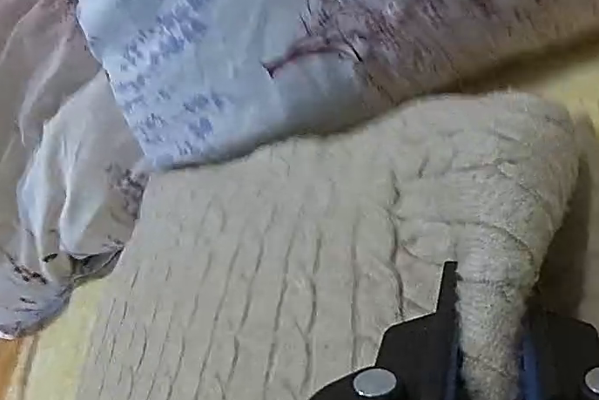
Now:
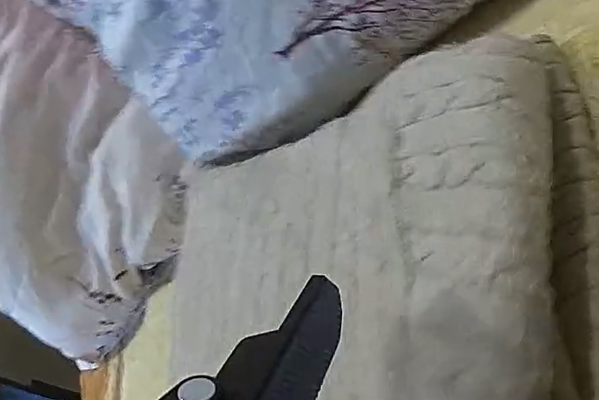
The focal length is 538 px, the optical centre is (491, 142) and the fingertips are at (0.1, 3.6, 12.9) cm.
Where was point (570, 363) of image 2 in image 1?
out of view
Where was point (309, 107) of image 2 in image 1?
[285, 136]
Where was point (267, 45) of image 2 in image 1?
[256, 54]
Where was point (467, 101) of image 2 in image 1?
[478, 160]
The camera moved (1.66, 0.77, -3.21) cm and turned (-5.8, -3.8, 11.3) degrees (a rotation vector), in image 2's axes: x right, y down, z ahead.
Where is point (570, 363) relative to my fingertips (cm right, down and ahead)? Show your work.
Same point in image 1: out of view, so can't triangulate
Depth ≈ 13.7 cm
Right of the camera ≈ 2.2 cm
Down from the camera ≈ 6.1 cm
From the fingertips = (right, down, depth) - fingertips = (2.2, 6.1, 13.7) - (0.1, 3.6, 12.9) = (2.1, 2.5, 0.8) cm
Is that point where the fingertips would close? no
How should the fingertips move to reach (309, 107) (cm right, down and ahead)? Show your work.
Same point in image 1: (285, 136)
Lens distortion: small
Corrected for the turn = (285, 136) rotated by (5.8, 3.8, -11.3) degrees = (322, 119)
Shift in x = 322 - 309 = 13 px
Pixels from centre = 322 - 491 = -169 px
Depth = (focal length · move right - pixels from centre · move ahead) / shift = (538 · 1.66 - (-169) · (-3.21)) / 13 = (893.08 - 542.49) / 13 = 350.59 / 13 = 27.0 cm
Right of the camera ≈ -9.5 cm
Down from the camera ≈ -1.8 cm
From the fingertips = (right, down, depth) - fingertips = (-9.5, -1.8, 27.0) - (0.1, 3.6, 12.9) = (-9.6, -5.4, 14.1) cm
Is that point where the fingertips would close? no
